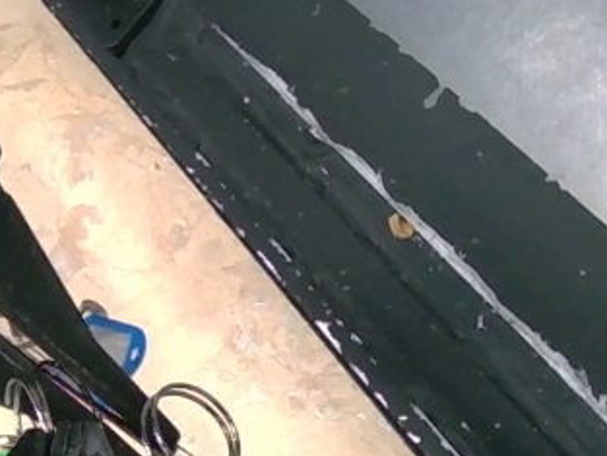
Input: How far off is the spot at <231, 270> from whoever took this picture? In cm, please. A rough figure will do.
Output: 41 centimetres
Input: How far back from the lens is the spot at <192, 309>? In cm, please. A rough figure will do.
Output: 41 centimetres
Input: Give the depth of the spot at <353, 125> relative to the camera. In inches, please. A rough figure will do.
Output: 16 inches
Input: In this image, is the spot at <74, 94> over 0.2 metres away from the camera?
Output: yes
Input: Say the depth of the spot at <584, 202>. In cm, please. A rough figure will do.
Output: 35 centimetres
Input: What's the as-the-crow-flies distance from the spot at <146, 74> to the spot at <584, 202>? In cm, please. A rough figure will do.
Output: 23 centimetres
